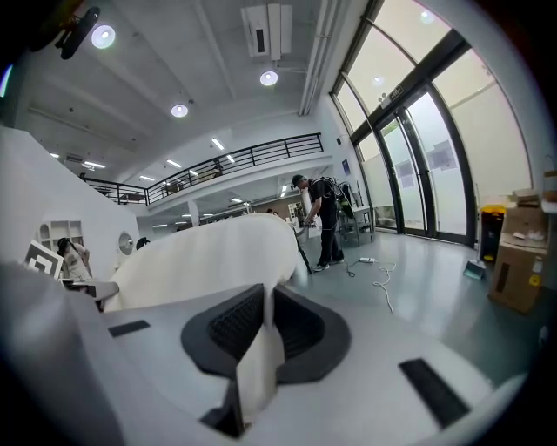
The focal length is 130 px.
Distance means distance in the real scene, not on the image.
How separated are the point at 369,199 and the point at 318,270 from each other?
2.65 metres

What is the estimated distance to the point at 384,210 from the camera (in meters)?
2.70

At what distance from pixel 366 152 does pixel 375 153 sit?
0.32m

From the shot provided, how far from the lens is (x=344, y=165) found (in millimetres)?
3376

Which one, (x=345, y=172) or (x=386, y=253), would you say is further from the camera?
(x=345, y=172)

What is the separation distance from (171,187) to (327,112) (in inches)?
243.23

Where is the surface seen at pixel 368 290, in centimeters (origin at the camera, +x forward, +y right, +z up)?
(117.5, 106.7, -72.7)

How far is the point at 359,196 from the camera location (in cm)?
292.8

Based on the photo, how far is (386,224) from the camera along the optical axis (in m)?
2.73

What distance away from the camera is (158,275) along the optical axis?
0.15m

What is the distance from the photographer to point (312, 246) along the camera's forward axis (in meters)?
3.37

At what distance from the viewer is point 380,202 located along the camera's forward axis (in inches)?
107.91

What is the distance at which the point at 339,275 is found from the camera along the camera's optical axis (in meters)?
1.66

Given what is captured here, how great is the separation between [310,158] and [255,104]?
2843mm

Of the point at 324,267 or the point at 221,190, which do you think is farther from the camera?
the point at 221,190

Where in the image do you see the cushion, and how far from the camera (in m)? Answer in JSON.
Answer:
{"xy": [205, 252], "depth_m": 0.173}

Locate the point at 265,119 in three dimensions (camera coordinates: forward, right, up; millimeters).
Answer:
(4045, -254, 3822)

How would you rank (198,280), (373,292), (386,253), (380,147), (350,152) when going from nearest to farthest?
1. (198,280)
2. (373,292)
3. (386,253)
4. (380,147)
5. (350,152)
